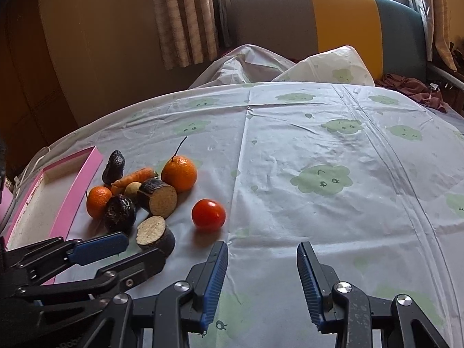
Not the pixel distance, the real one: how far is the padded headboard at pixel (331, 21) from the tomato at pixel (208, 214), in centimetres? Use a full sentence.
As the crow flies, the padded headboard at pixel (331, 21) to the tomato at pixel (208, 214) is 107.8 centimetres.
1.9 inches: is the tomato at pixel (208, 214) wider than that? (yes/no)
no
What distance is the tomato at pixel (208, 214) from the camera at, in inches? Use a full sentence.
The distance from the camera to the tomato at pixel (208, 214) is 6.7 inches.
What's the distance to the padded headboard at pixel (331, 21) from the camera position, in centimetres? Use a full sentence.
The padded headboard at pixel (331, 21) is at a depth of 72.5 centimetres.
